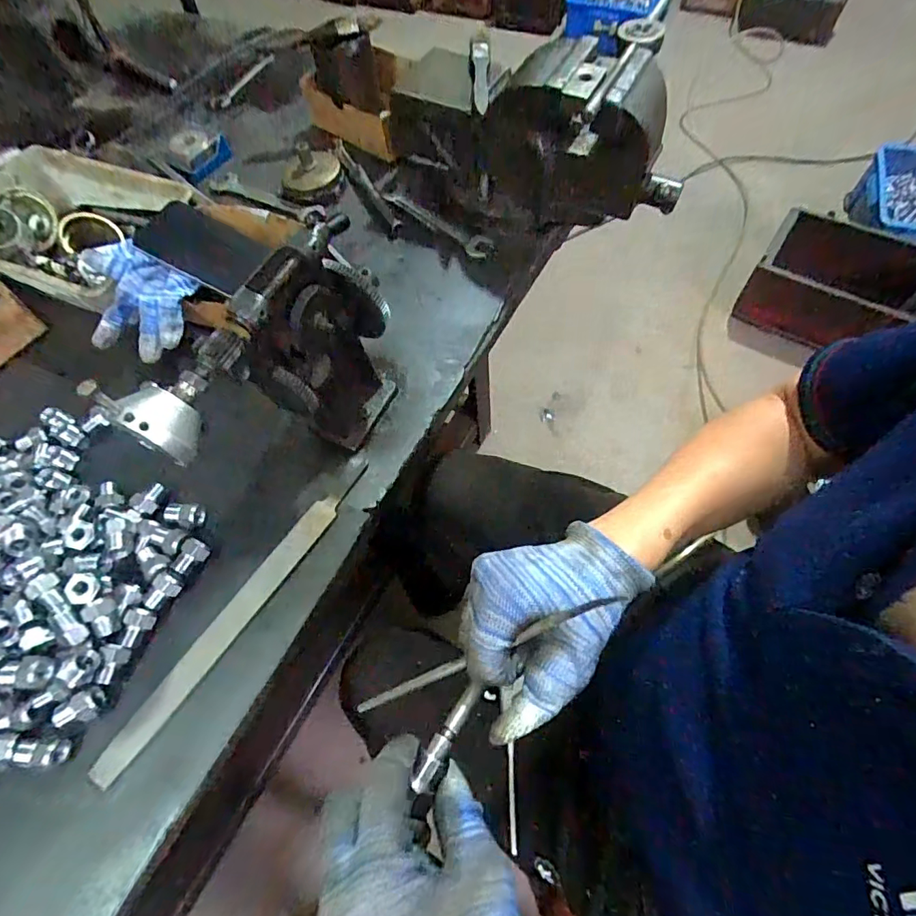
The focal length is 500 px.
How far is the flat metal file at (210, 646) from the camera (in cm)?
40.3
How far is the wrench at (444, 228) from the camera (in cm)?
60.0
